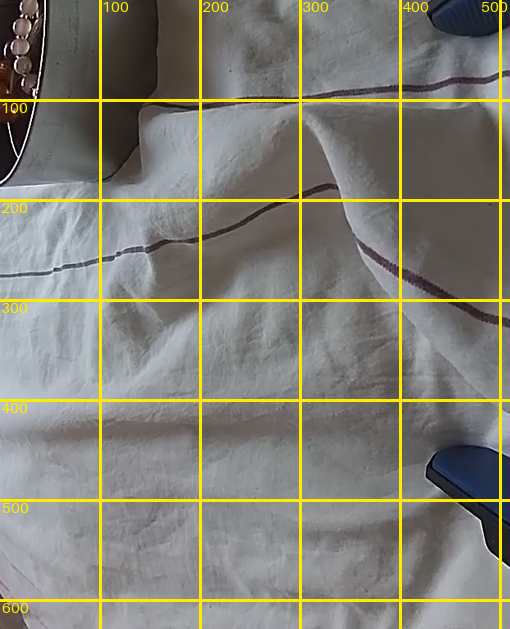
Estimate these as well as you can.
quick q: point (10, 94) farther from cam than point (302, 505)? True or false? true
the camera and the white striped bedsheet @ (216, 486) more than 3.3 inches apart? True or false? true
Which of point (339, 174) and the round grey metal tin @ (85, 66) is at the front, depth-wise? Looks like point (339, 174).
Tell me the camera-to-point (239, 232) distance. That's 5.0 inches.
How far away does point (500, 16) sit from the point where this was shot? 3.1 inches from the camera.
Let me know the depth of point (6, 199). Around 10.0 inches.
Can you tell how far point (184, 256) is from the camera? It's 5.5 inches away.
